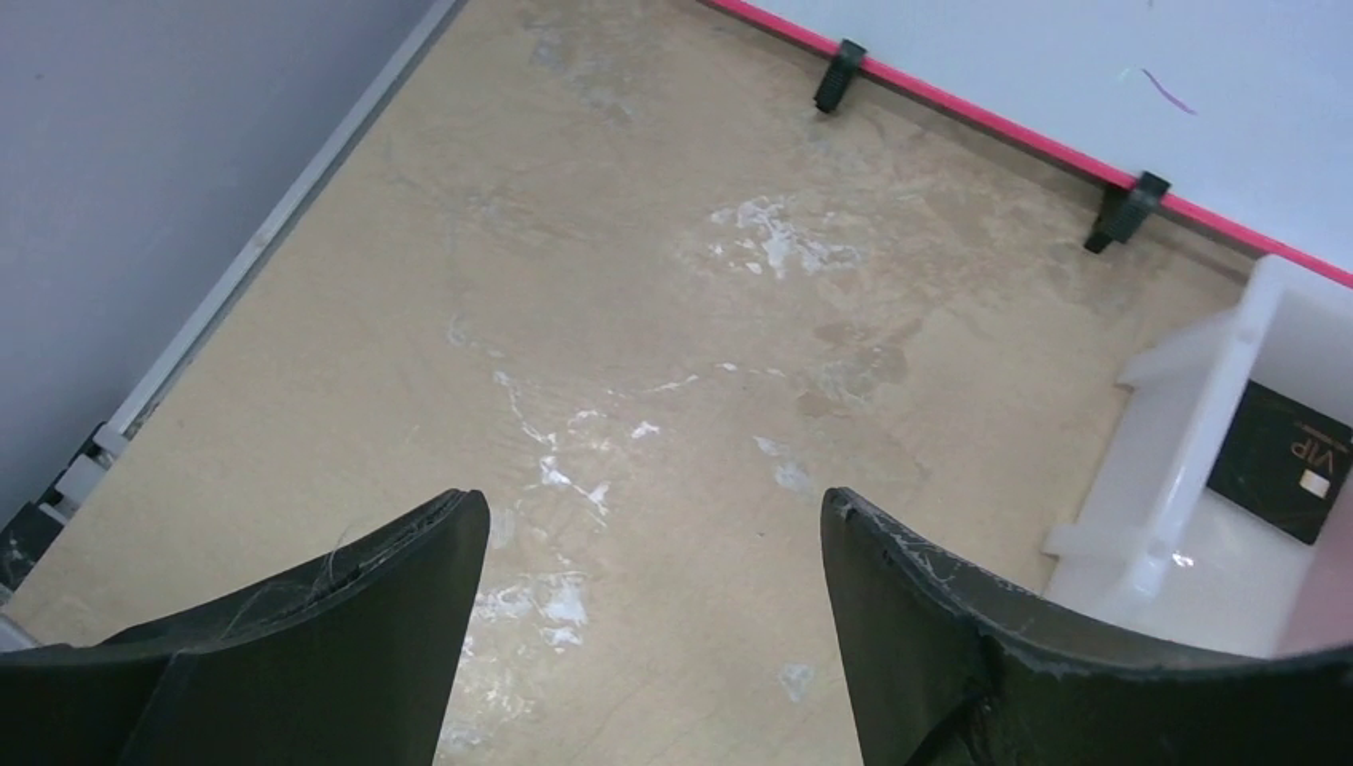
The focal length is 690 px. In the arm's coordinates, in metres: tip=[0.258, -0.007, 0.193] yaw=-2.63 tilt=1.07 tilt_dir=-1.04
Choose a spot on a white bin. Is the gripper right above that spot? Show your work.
White bin: pixel (1205, 415)
Spot straight below the gripper: (680, 531)
Error right in the picture ~ 0.194 m
Error up in the picture ~ 0.039 m
Picture right, in the arm's axes = (cos(yaw), sin(yaw)) = (cos(-2.63), sin(-2.63)) = (-0.872, -0.490)
Picture up, in the arm's axes = (-sin(yaw), cos(yaw)) = (0.490, -0.872)
Move = error right * picture right + error up * picture up = 0.194 * (-0.872, -0.490) + 0.039 * (0.490, -0.872) = (-0.150, -0.129) m
Goal = tip + move = (0.258, -0.007) + (-0.150, -0.129) = (0.108, -0.136) m
Distance to move = sqrt((-0.150)**2 + (-0.129)**2) = 0.198 m
Lined up (within 0.02 m)? 0.198 >= 0.02, so no
